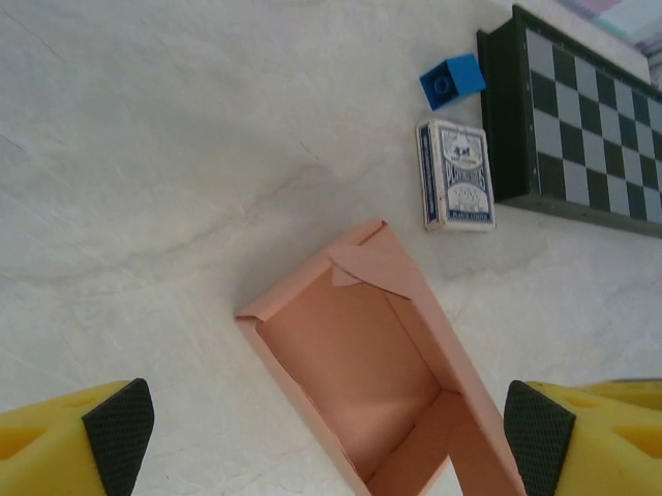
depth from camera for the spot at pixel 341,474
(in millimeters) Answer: 262
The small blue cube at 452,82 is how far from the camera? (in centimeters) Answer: 33.4
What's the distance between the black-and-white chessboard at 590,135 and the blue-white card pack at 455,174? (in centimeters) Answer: 18.9
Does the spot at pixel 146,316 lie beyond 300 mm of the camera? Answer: No
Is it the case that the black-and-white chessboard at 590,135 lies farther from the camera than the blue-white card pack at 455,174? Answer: Yes
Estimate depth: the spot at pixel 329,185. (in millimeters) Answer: 289
